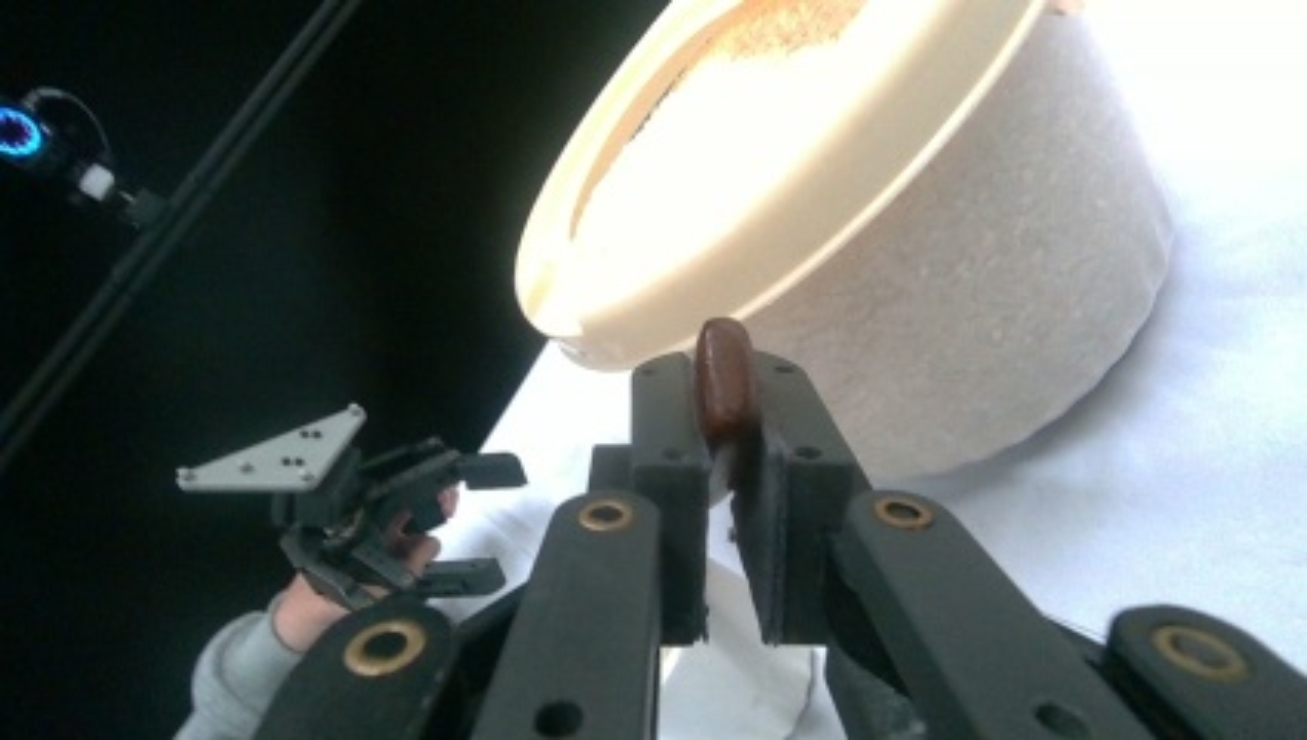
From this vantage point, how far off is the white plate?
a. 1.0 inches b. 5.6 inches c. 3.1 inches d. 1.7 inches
b. 5.6 inches

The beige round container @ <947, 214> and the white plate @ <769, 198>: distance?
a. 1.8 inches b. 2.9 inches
a. 1.8 inches

